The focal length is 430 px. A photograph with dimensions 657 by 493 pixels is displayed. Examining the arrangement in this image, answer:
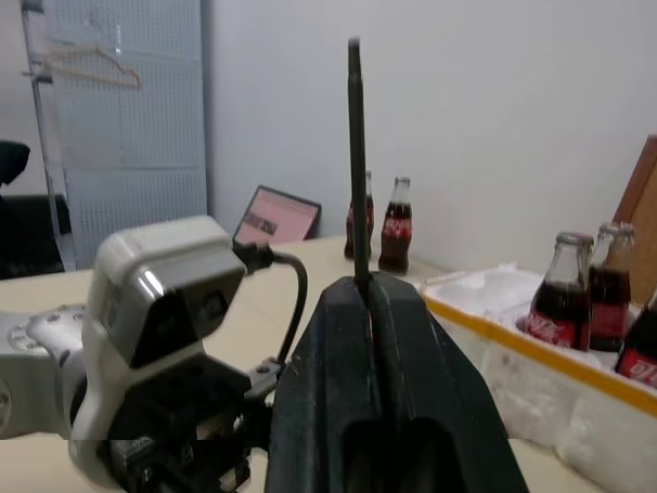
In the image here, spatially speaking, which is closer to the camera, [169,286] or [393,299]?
[393,299]

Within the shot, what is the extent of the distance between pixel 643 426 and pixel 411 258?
561mm

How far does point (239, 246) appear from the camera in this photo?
19.2cm

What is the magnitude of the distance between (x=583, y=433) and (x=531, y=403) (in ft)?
0.134

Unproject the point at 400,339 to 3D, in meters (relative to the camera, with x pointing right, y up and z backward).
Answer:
(0.012, -0.015, -0.069)

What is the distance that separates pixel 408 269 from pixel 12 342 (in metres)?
0.650

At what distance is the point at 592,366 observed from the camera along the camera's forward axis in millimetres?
316

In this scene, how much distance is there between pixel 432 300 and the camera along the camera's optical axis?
1.410 feet

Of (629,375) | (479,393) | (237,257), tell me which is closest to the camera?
(479,393)

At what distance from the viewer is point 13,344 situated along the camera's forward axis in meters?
0.204

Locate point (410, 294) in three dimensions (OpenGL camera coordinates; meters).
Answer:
(0.016, -0.009, -0.082)

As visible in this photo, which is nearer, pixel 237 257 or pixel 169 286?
pixel 169 286

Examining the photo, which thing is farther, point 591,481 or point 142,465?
point 591,481

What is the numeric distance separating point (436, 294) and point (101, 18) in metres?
1.358

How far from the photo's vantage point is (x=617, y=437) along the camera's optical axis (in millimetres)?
306

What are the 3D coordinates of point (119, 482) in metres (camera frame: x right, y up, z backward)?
(-0.082, -0.093, -0.163)

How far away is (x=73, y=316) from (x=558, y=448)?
364 millimetres

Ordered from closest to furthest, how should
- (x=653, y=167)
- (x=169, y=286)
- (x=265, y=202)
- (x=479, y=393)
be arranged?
1. (x=479, y=393)
2. (x=169, y=286)
3. (x=653, y=167)
4. (x=265, y=202)

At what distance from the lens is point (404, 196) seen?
29.39 inches

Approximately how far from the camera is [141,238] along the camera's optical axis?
15.0 cm

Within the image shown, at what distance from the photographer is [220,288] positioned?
0.532 ft

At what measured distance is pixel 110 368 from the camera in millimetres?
162
